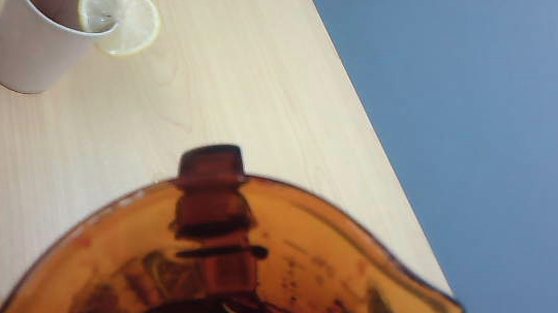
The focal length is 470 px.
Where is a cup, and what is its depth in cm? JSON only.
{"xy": [37, 42], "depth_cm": 31.6}
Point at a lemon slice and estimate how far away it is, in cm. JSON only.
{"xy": [111, 3], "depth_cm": 34.2}
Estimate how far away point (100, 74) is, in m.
0.43
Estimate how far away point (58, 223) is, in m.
0.33
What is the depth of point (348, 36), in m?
1.86
